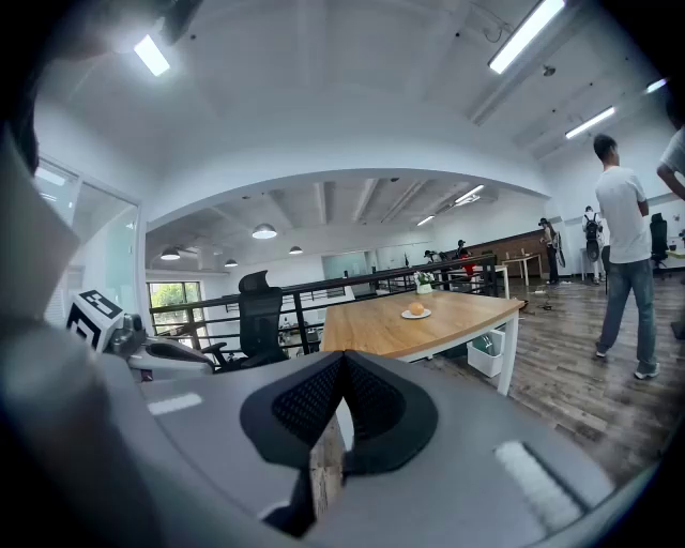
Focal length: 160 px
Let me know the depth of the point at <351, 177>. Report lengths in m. 1.75 metres
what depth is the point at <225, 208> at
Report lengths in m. 3.99 metres
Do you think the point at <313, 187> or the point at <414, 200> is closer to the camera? the point at <313, 187>
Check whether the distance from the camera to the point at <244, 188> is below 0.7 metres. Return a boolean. false
